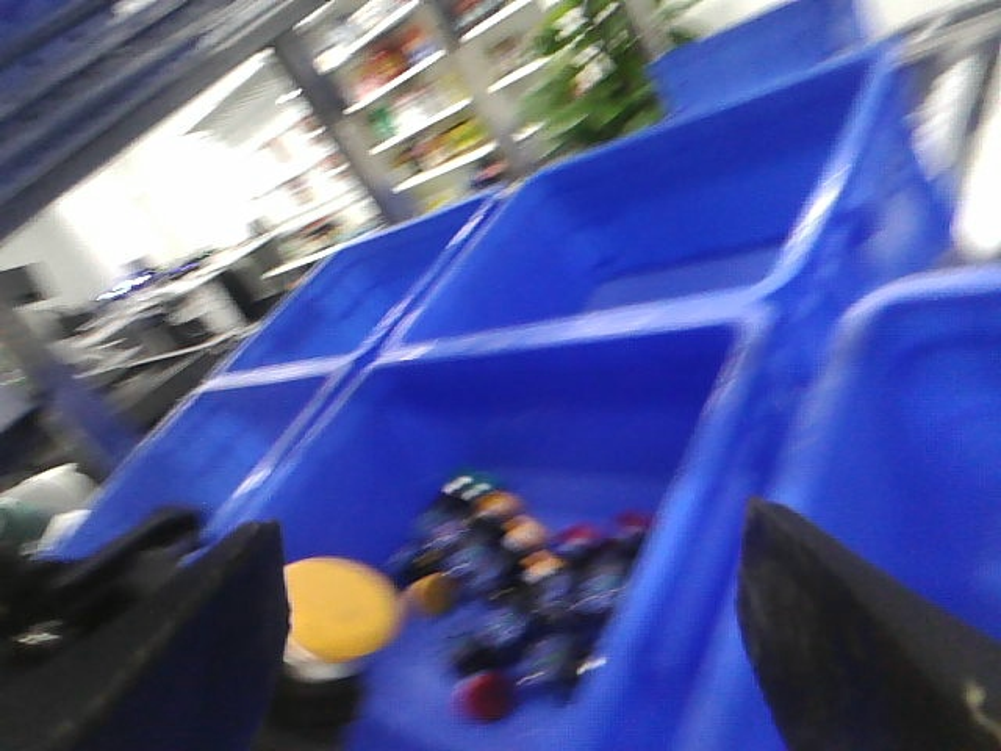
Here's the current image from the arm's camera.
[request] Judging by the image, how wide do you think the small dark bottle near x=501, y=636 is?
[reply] 1.4 inches.
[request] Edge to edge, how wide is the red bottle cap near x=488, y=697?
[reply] 1.6 inches.
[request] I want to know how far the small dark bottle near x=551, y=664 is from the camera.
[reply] 19.9 inches.
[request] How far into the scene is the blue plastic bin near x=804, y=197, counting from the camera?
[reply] 28.9 inches.
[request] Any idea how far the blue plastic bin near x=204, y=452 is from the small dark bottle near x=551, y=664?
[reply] 27.0 inches.
